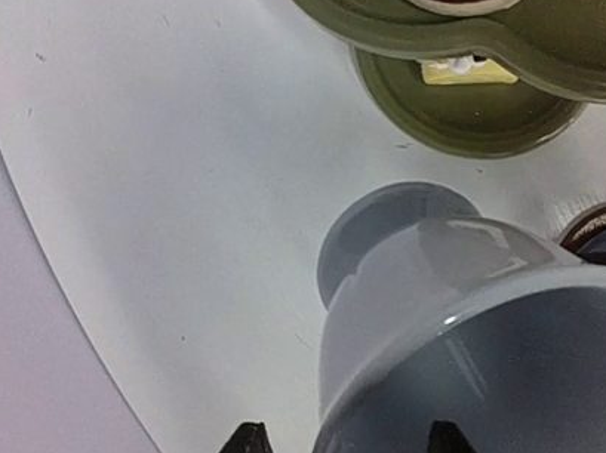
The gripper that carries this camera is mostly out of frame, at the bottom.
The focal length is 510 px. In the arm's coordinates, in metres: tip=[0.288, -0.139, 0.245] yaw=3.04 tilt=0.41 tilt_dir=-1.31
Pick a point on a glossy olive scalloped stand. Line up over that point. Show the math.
Glossy olive scalloped stand: at (470, 120)
Spot straight below the gripper: (350, 446)
Offset right in the picture ~ 0.039 m
Offset up in the picture ~ 0.080 m
Picture right, in the arm's axes = (cos(yaw), sin(yaw)) = (cos(3.04), sin(3.04)) = (-0.995, 0.101)
Picture up, in the arm's axes = (-sin(yaw), cos(yaw)) = (-0.101, -0.995)
Move = offset right * picture right + offset up * picture up = 0.039 * (-0.995, 0.101) + 0.080 * (-0.101, -0.995) = (-0.047, -0.076) m
New position = tip + move = (0.288, -0.139) + (-0.047, -0.076) = (0.241, -0.215) m
Distance to move = sqrt((-0.047)**2 + (-0.076)**2) = 0.089 m
Lined up to begin with (within 0.02 m)? 0.089 >= 0.02, so no
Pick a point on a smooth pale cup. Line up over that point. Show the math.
Smooth pale cup: at (565, 372)
Spot straight below the gripper: (350, 446)
Offset right in the picture ~ 0.056 m
Offset up in the picture ~ -0.004 m
Picture right, in the arm's axes = (cos(yaw), sin(yaw)) = (cos(3.04), sin(3.04)) = (-0.995, 0.101)
Picture up, in the arm's axes = (-sin(yaw), cos(yaw)) = (-0.101, -0.995)
Move = offset right * picture right + offset up * picture up = 0.056 * (-0.995, 0.101) + (-0.004) * (-0.101, -0.995) = (-0.055, 0.010) m
New position = tip + move = (0.288, -0.139) + (-0.055, 0.010) = (0.233, -0.129) m
Distance to move = sqrt((-0.055)**2 + 0.010**2) = 0.056 m
Lined up to begin with (within 0.02 m)? 0.056 >= 0.02, so no
